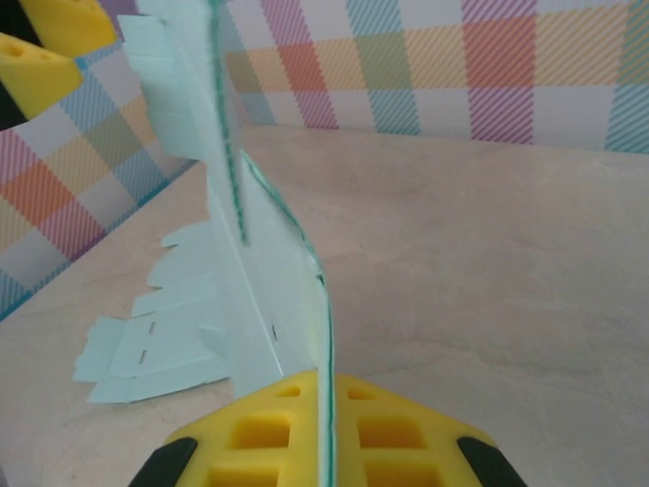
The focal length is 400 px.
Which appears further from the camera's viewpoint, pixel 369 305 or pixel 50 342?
pixel 50 342

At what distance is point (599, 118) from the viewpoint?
1.619 ft

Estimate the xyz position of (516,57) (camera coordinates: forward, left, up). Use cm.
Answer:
(50.3, -25.1, 23.9)

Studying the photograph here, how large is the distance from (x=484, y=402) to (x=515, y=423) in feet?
0.09

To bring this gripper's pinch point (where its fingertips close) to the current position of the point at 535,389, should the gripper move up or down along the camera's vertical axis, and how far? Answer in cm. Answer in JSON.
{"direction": "down", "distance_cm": 8.5}

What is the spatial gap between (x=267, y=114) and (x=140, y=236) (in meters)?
0.38

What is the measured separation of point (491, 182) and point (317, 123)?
39.5 cm

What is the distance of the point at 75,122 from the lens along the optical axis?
0.74 metres

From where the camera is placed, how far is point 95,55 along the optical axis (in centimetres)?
74.2

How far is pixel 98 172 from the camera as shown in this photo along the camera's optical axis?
0.79m

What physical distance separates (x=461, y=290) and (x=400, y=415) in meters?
0.38

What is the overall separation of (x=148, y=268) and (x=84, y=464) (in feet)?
0.98

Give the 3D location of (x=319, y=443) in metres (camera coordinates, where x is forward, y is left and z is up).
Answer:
(0.062, 0.000, -0.031)

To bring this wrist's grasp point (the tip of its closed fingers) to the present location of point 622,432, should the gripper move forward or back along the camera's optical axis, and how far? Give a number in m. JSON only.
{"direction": "forward", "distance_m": 0.197}

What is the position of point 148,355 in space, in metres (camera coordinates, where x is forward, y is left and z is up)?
(0.500, 0.216, -0.140)

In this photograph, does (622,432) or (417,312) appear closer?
(622,432)

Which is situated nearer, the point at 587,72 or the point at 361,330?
the point at 361,330

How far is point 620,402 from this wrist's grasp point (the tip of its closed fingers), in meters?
0.32

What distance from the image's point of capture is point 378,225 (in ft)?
1.77

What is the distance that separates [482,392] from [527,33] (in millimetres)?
421

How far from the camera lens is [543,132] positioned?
547 millimetres

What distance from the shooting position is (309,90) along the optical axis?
0.76m

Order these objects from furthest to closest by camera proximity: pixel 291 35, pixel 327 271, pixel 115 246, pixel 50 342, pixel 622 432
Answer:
pixel 115 246
pixel 291 35
pixel 50 342
pixel 327 271
pixel 622 432

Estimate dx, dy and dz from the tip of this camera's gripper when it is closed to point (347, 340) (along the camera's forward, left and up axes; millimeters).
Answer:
(331, -28, -66)

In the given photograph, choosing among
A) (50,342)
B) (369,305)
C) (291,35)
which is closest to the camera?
(369,305)

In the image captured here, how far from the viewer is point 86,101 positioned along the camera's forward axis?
74.7 cm

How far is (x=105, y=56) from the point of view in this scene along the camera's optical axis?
75.4 cm
